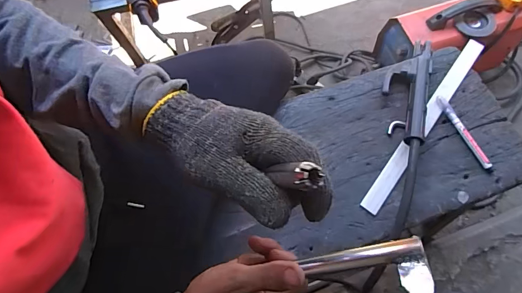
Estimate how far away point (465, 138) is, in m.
0.55
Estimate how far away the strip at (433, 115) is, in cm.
56.5
